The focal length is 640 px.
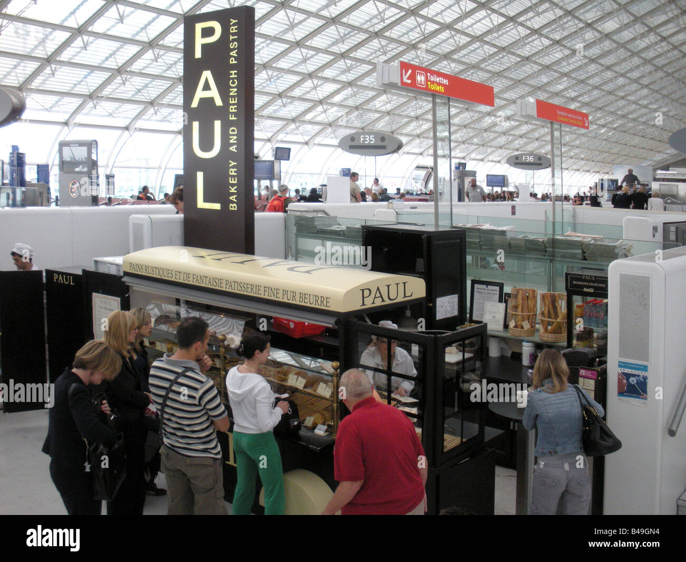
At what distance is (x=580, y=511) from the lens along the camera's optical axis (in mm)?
3857

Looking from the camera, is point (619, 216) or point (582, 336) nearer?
point (582, 336)

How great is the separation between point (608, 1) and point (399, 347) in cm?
2734

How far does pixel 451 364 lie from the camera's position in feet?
12.5

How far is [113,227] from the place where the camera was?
7730 mm

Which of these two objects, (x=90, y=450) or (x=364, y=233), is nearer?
(x=90, y=450)

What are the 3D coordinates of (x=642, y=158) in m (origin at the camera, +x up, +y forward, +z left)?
(11.89, 61.88, -29.20)

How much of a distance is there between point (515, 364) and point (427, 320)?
58.4 inches

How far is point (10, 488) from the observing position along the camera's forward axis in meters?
5.00

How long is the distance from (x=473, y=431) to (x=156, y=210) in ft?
19.3

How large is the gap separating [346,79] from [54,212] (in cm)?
2421

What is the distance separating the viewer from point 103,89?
2455 cm

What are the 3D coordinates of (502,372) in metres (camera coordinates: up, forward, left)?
(-0.79, 5.51, -1.38)

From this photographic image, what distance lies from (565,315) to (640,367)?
4.47 ft

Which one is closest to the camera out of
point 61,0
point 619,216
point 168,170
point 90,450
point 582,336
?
point 90,450

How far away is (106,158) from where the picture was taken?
92.4 feet

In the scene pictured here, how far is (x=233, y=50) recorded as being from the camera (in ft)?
18.1

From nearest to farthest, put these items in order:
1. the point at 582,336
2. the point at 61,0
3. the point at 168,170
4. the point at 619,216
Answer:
1. the point at 582,336
2. the point at 619,216
3. the point at 61,0
4. the point at 168,170

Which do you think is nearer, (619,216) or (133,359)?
(133,359)

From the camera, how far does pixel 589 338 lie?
210 inches

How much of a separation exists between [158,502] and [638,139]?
2312 inches

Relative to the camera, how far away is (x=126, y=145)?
2878 centimetres

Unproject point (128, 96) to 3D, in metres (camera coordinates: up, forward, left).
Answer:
(7.52, 25.98, 8.77)
